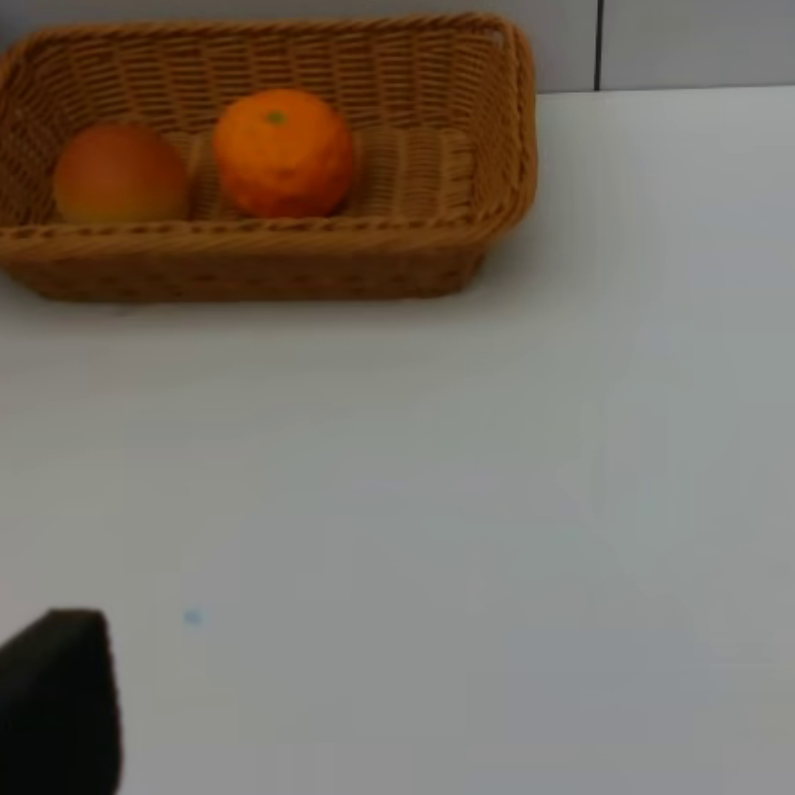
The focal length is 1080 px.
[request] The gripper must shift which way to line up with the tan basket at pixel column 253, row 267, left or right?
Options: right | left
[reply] left
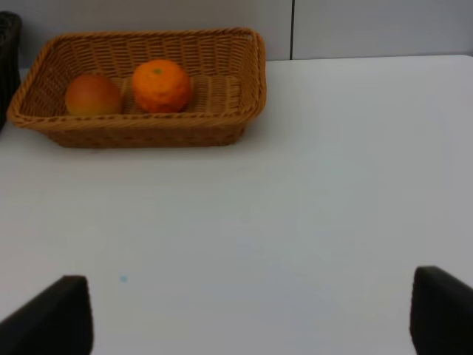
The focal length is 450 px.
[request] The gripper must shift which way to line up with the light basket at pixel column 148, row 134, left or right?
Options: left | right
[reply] left
